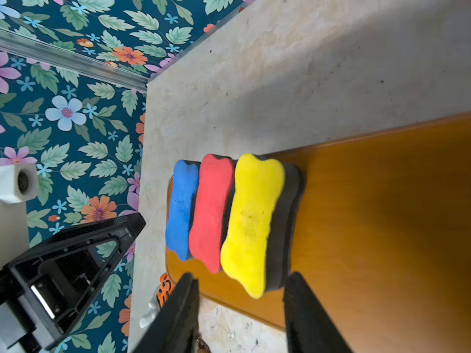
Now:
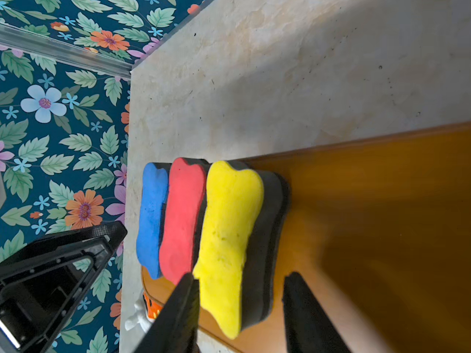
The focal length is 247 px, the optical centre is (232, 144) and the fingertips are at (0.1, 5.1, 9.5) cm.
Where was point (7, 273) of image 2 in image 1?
[44, 251]
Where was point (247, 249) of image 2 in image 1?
[270, 223]
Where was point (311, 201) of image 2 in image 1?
[324, 186]
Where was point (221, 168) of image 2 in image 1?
[248, 160]
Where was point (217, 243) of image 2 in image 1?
[244, 221]
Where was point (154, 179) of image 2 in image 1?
[185, 174]
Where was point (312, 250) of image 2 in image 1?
[324, 226]
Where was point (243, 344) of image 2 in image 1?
[265, 308]
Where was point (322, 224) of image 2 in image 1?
[333, 203]
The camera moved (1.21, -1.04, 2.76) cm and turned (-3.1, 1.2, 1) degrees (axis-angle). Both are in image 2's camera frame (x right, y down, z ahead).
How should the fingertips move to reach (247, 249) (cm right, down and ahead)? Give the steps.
Match in image 1: (270, 223)
Lens distortion: small
Corrected for the turn = (270, 223) rotated by (3.1, -1.2, -1) degrees = (265, 208)
Shift in y = 208 - 249 = -41 px
Pixels from centre = 208 - 144 = 64 px
Depth = (focal length * move down - pixels from centre * move ahead) / shift = (247 * (-1.04) - 64 * 2.76) / (-41) = (-256.88 - 176.64) / (-41) = -433.52 / (-41) = 10.6 cm
Right of the camera: about 0.6 cm
Down from the camera: about 4.2 cm
From the fingertips = (right, down, depth) - fingertips = (0.6, 4.2, 10.6) - (0.1, 5.1, 9.5) = (0.5, -0.9, 1.1) cm
Between the fingers? maybe
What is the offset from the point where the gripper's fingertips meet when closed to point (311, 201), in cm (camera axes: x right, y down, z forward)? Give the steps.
Match in image 1: (324, 186)
Lens distortion: small
Corrected for the turn = (324, 186) rotated by (3.1, -1.2, -1) degrees = (318, 171)
Shift in y = 171 - 201 = -30 px
Pixels from centre = 171 - 144 = 27 px
Depth = (focal length * move down - pixels from centre * move ahead) / shift = (247 * (-1.04) - 27 * 2.76) / (-30) = (-256.88 - 74.52) / (-30) = -331.4 / (-30) = 11.0 cm
Right of the camera: about 3.5 cm
Down from the camera: about 2.4 cm
From the fingertips = (right, down, depth) - fingertips = (3.5, 2.4, 11.0) - (0.1, 5.1, 9.5) = (3.4, -2.7, 1.5) cm
Between the fingers? no
